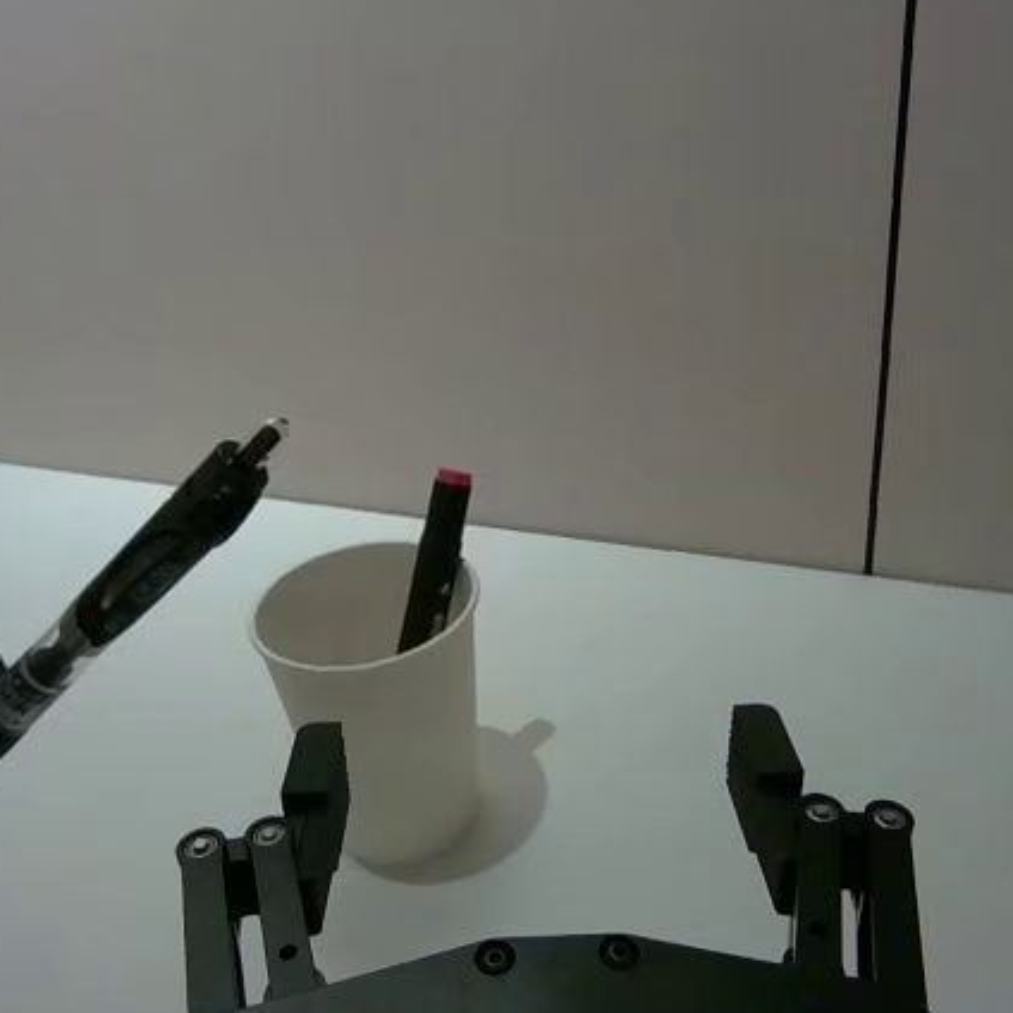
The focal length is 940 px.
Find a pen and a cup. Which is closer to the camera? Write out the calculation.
Pen: pixel (213, 500), depth ≈ 17.4 cm
Cup: pixel (323, 631), depth ≈ 39.9 cm
Depths: 17.4 < 39.9
Closer to the camera: pen
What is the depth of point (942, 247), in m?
0.45
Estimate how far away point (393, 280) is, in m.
0.57
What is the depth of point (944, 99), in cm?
41.8
